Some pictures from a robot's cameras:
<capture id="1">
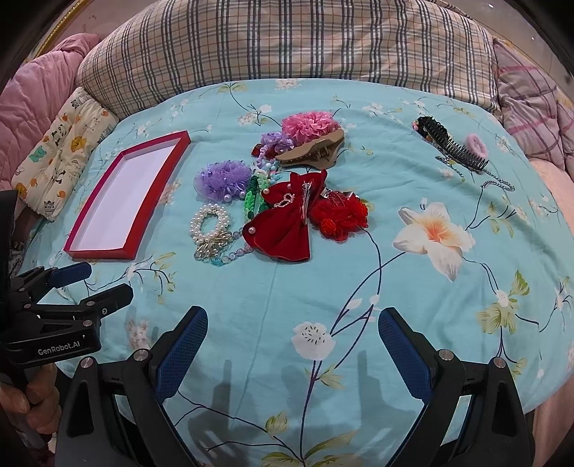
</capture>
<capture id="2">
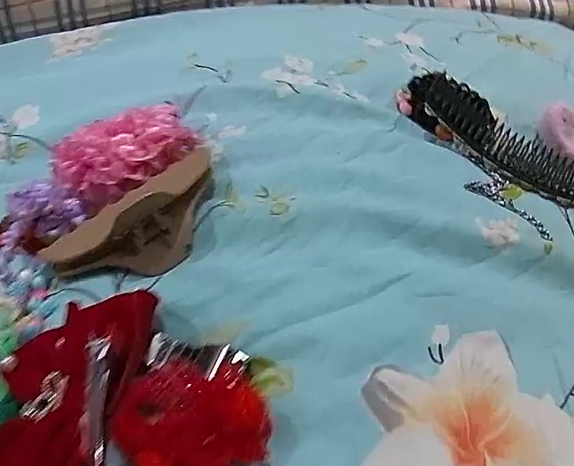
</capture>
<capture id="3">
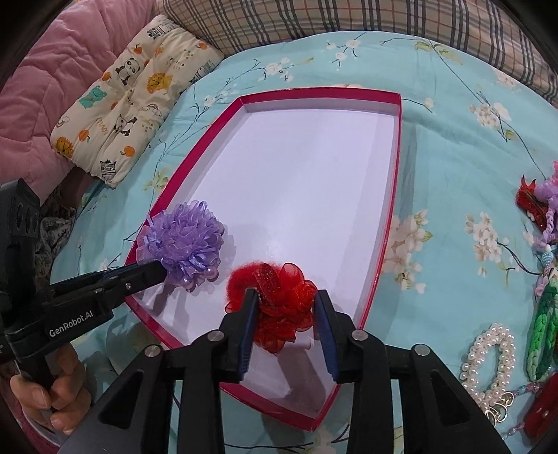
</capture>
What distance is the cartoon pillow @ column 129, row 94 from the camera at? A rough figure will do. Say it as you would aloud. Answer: Thirty-two centimetres
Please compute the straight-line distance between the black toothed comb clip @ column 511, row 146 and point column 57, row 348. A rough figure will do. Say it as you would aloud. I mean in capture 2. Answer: Thirty centimetres
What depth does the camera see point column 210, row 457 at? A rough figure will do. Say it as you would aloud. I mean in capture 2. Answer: Fifteen centimetres
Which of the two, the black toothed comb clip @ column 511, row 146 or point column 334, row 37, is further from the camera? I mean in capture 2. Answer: Point column 334, row 37
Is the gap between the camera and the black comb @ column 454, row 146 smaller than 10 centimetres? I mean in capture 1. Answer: Nope
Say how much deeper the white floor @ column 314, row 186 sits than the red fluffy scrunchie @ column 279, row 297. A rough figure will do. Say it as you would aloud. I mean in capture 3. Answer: Six centimetres
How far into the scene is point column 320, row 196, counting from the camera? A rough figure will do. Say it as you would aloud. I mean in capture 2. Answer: Twenty-seven centimetres
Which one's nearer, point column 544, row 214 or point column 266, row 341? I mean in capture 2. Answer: Point column 266, row 341
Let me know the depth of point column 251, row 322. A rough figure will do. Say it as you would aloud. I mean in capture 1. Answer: Eighteen centimetres
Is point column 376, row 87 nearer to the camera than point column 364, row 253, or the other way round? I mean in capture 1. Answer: Point column 364, row 253
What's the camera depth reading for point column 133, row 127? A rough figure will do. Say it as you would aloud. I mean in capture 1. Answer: Forty-five centimetres
